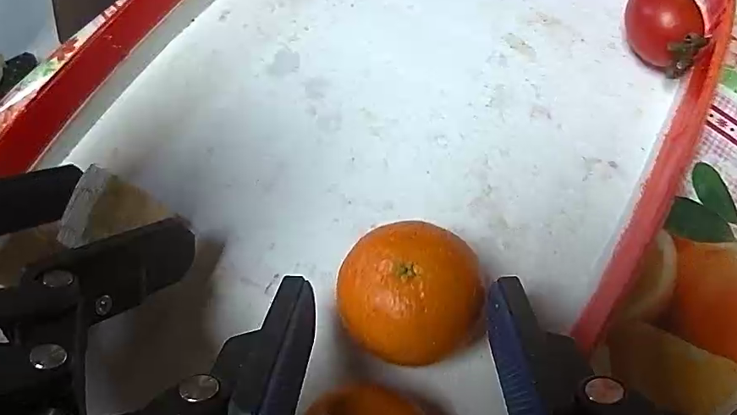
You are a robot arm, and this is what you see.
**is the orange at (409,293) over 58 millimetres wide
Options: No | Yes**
No

